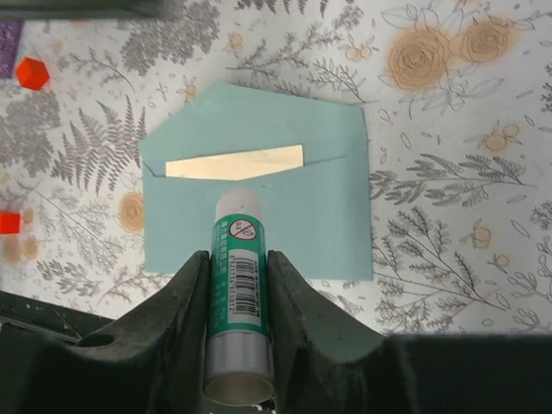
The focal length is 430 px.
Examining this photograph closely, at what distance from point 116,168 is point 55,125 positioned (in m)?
0.111

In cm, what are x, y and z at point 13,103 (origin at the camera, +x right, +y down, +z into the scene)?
(-33.2, -13.1, 51.0)

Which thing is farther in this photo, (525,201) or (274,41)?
(274,41)

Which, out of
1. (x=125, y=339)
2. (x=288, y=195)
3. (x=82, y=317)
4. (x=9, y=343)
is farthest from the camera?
(x=82, y=317)

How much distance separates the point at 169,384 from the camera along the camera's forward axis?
0.067 m

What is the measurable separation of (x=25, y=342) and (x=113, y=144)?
1.437ft

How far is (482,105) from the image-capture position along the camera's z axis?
29.1 centimetres

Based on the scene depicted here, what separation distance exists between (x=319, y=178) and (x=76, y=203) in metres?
0.284

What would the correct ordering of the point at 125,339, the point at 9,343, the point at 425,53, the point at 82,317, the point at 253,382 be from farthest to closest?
the point at 82,317, the point at 425,53, the point at 253,382, the point at 125,339, the point at 9,343

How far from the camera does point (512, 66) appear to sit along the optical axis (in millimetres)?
284

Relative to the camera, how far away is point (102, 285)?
0.442m

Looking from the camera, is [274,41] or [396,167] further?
[274,41]

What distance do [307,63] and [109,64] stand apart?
0.225 m

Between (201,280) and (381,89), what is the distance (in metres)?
0.246

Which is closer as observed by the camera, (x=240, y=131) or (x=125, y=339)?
(x=125, y=339)

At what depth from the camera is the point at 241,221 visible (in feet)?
0.486

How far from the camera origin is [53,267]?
47.6 cm

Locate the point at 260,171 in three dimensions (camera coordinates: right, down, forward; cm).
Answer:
(-1.4, -3.0, 36.0)

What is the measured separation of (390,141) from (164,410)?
281mm

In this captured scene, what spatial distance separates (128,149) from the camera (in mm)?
426

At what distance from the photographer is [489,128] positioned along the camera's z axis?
11.37 inches

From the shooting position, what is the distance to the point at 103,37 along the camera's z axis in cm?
44.0

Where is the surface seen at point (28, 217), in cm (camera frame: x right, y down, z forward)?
(-30.4, 1.3, 49.7)
